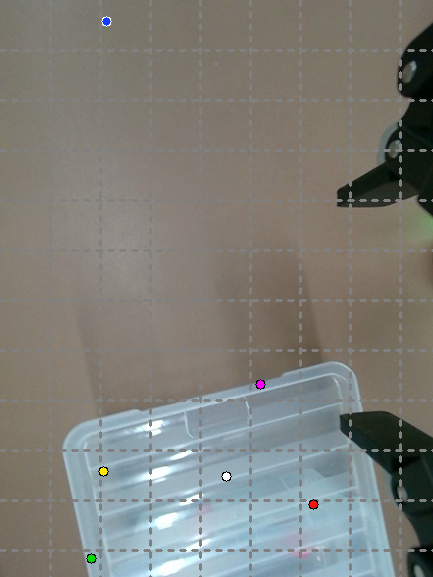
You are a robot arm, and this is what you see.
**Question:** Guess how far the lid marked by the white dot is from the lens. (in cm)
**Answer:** 47.1

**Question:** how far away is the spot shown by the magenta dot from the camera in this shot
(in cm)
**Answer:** 46.0

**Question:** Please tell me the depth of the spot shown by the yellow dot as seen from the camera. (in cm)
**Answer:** 43.9

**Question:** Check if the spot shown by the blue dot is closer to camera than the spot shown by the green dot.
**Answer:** No

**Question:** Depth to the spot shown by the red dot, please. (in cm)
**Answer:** 48.6

